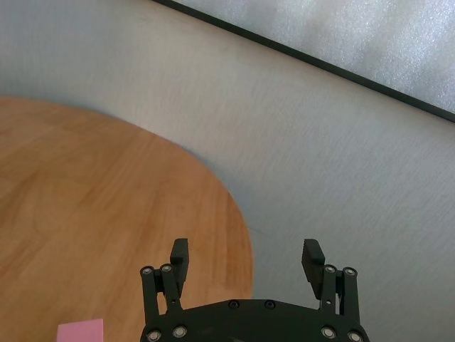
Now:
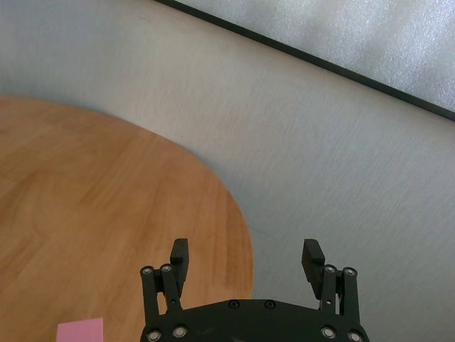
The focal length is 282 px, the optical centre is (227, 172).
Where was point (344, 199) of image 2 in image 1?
[344, 200]
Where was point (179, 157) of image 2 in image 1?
[179, 158]
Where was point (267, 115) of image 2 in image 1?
[267, 115]
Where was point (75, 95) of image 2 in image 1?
[76, 96]
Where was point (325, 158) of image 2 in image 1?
[325, 159]
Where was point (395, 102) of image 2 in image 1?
[395, 104]
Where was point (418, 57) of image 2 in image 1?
[417, 58]
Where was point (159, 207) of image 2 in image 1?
[159, 208]
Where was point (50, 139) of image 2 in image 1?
[51, 140]
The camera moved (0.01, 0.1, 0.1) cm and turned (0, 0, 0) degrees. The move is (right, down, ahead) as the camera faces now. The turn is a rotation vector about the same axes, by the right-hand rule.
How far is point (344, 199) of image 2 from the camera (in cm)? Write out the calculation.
In image 1: (344, 200)
Lens distortion: small
Without the rotation = (344, 200) rotated by (0, 0, 0) degrees = (344, 200)
Shift in y = 200 − 199 = 1 px, too small to triangulate
Estimated depth ≈ 54.6 cm
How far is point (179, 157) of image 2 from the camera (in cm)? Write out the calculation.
In image 1: (179, 158)
Lens distortion: small
Without the rotation = (179, 158) rotated by (0, 0, 0) degrees = (179, 158)
Shift in y = 158 − 157 = 1 px, too small to triangulate
Estimated depth ≈ 53.7 cm
